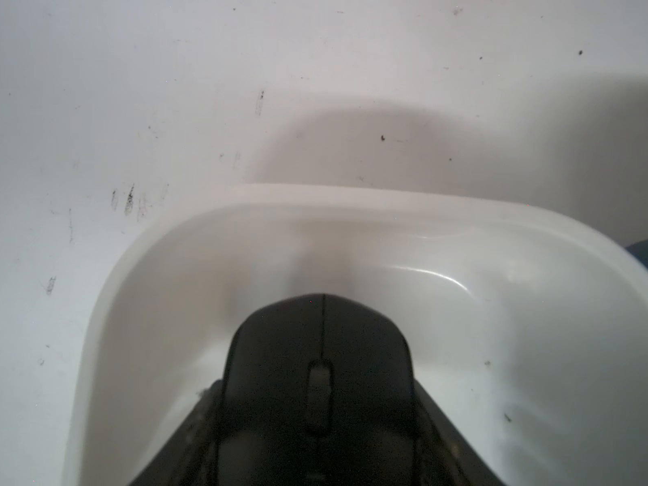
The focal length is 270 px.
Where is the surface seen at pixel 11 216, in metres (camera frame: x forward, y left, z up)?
(0.150, 0.181, 0.014)

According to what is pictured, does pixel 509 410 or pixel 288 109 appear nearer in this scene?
pixel 509 410

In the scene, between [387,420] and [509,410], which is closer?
[387,420]

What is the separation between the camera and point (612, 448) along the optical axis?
0.287 feet

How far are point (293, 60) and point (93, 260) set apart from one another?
0.15 meters

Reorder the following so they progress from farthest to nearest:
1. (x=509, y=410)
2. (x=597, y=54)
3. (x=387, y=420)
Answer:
1. (x=597, y=54)
2. (x=509, y=410)
3. (x=387, y=420)

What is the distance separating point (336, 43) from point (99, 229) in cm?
16.6

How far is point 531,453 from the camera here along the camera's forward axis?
0.12m

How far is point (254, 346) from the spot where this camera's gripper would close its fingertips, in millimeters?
31

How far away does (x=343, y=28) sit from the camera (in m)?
0.15

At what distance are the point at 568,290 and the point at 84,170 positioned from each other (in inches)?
9.16

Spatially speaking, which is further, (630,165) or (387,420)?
(630,165)

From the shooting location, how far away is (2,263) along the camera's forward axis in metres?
0.15

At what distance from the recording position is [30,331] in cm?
14.4

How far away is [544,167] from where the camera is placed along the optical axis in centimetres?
14.1

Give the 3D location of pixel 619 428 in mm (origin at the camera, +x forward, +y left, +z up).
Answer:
(86, -88, -52)

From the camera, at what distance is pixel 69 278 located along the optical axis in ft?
0.48

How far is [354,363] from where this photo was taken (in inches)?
3.04

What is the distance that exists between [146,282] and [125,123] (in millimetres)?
124

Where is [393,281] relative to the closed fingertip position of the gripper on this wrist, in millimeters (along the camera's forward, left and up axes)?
(38, -37, 31)

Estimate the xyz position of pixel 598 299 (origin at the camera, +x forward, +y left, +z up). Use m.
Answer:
(0.086, -0.083, -0.016)

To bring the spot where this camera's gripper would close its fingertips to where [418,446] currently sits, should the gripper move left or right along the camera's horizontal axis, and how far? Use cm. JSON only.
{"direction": "right", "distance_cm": 3.1}

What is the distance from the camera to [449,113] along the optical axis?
146 millimetres

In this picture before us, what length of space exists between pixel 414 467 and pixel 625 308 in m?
0.07

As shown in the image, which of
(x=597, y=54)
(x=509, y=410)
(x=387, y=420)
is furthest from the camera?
(x=597, y=54)

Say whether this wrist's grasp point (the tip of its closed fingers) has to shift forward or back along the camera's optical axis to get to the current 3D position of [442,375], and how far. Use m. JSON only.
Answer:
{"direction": "forward", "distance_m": 0.034}

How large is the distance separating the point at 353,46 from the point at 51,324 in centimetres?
22.0
